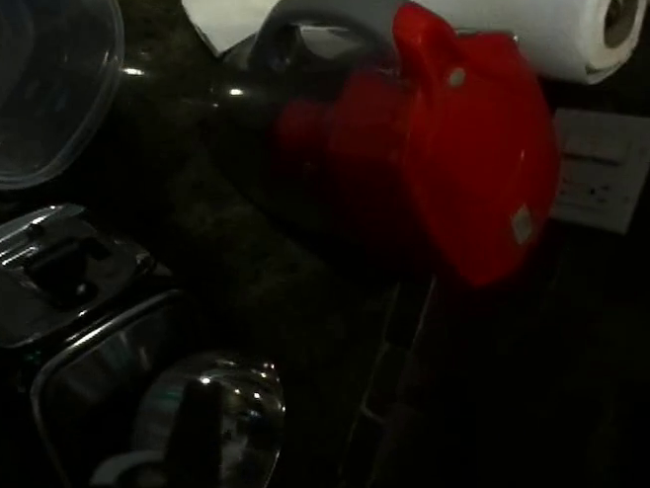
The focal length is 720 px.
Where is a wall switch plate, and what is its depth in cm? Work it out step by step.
Pixel: (607, 139)
Endpoints: (598, 227), (610, 113)
Size in the image = sqrt((610 - 598)**2 + (227 - 113)**2) = 115 px
Actual size ~ 11.4 cm
Depth = focal length * actual size / size in the image = 720 * 11.4 / 115 = 71.4 cm
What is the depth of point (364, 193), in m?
0.510
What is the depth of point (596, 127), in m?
0.737
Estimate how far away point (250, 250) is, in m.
0.737
